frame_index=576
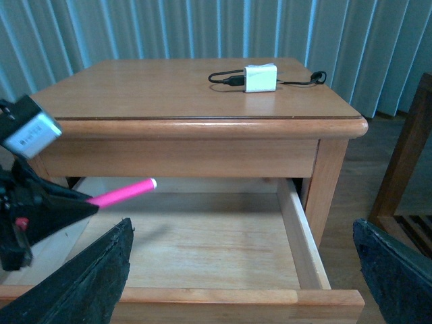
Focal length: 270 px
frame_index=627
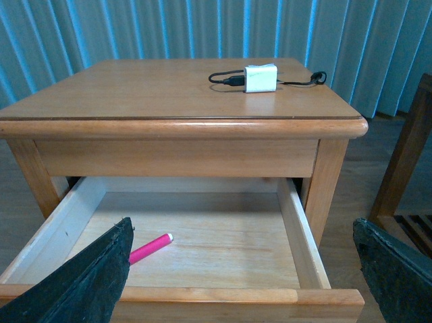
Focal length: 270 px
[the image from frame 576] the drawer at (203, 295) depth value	231 millimetres
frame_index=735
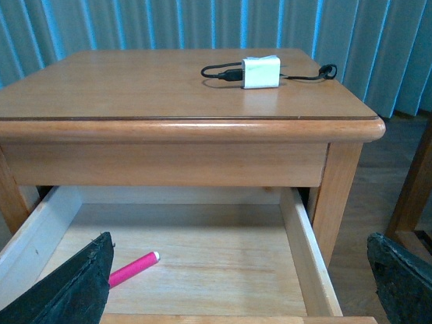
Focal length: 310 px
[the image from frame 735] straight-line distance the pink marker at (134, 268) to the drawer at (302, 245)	214 millimetres
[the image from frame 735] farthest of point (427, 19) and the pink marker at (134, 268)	point (427, 19)
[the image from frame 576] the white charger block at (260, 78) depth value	396 millimetres
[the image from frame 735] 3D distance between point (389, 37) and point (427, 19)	138 millimetres
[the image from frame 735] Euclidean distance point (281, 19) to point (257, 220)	1074 millimetres
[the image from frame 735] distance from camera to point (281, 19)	1285 millimetres
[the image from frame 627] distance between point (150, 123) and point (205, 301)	206 millimetres
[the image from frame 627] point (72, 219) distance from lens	408 millimetres
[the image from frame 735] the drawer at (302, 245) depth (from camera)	365 millimetres
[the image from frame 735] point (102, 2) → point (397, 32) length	1207 millimetres
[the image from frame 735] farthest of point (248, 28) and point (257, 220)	point (248, 28)
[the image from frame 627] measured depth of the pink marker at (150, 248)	401 millimetres
